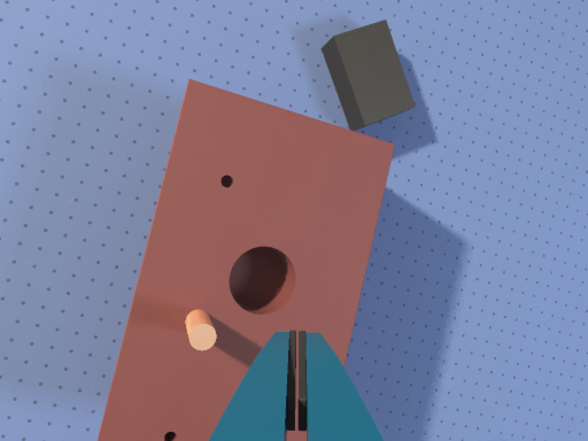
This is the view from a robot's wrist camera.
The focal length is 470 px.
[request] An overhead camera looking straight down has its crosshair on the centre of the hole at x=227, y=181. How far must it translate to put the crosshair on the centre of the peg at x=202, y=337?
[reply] approx. 3 in
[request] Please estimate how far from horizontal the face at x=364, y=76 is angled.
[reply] approx. 0°
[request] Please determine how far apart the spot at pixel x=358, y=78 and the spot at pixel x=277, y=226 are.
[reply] approx. 5 in
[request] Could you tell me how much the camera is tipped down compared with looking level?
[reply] approx. 74°
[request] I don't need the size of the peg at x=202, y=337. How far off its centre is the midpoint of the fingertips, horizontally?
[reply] approx. 1 in
